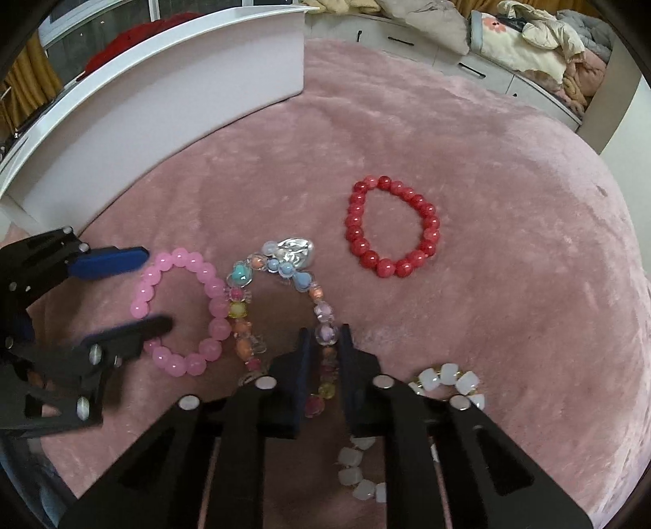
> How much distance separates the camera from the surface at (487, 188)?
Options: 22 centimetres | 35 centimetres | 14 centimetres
14 centimetres
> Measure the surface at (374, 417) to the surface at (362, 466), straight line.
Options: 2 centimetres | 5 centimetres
5 centimetres
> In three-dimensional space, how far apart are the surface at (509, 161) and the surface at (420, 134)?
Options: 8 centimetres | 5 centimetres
8 centimetres
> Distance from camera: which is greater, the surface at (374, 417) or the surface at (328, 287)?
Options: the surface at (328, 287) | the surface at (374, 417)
the surface at (328, 287)
